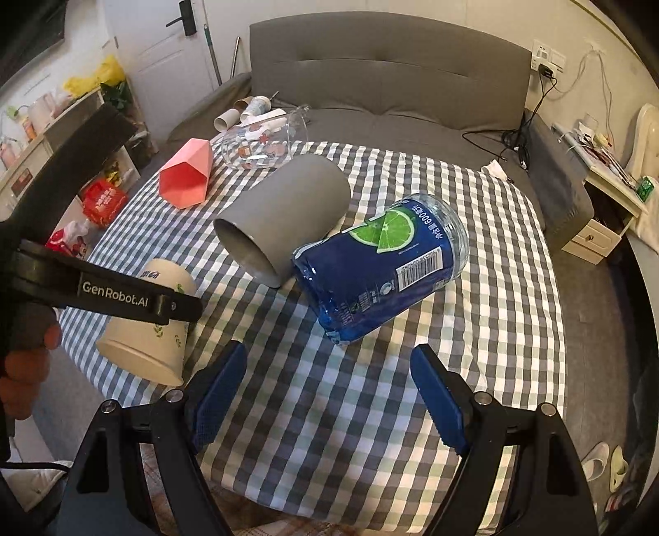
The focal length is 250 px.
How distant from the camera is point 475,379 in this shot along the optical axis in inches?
5.93

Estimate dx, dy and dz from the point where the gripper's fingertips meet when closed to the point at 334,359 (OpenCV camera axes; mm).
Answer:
(2, 20, 41)

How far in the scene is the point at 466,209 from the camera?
24.4cm

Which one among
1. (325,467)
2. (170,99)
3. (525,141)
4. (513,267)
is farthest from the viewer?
(170,99)

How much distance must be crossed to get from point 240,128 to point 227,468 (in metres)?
0.342

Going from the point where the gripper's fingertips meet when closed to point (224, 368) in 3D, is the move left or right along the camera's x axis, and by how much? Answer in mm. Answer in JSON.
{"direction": "left", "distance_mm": 41}

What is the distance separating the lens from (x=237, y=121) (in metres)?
0.840

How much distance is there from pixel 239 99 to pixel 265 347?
114.9cm

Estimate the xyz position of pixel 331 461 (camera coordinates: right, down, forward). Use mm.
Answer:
(1, 117, 131)

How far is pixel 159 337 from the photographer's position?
0.428ft

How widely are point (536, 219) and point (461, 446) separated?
1.015 ft

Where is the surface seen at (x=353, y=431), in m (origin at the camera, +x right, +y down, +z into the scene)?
(0.015, 0.099, 0.142)

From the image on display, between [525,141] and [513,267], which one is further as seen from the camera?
[525,141]

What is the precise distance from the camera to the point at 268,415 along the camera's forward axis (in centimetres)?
14.9

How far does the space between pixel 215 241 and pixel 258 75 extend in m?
1.056

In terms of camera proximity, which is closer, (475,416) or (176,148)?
(475,416)

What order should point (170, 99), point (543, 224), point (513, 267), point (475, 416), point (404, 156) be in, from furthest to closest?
point (170, 99) → point (543, 224) → point (404, 156) → point (513, 267) → point (475, 416)

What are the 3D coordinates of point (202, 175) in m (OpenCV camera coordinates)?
(-0.147, -0.118, 0.252)

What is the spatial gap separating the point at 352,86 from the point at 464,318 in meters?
0.986

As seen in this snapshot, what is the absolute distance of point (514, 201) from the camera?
25.1 cm

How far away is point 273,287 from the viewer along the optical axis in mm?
199

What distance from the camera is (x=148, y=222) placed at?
26.7 centimetres

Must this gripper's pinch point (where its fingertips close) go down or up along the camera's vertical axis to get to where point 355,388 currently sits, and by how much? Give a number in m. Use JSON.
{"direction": "down", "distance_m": 0.038}

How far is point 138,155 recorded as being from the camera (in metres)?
1.344

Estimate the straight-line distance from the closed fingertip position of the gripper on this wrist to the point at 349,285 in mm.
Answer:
34

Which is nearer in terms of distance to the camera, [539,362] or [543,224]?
[539,362]

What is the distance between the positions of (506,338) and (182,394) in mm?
216
